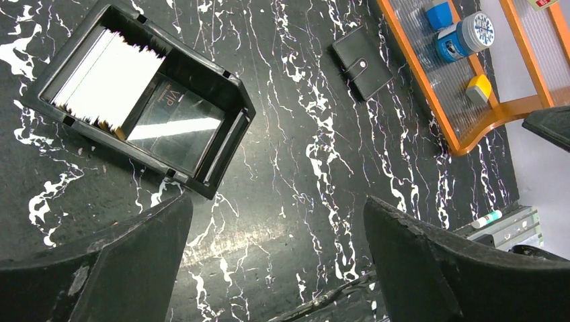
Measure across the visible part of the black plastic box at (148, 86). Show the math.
True span ≈ 11.9 cm
Edge pixels: (116, 150), (174, 37)
Apparent span = √((174 − 116)² + (150 − 37)²) = 127 px
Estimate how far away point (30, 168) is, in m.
0.28
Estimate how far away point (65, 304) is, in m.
0.06
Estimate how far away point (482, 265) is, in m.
0.06
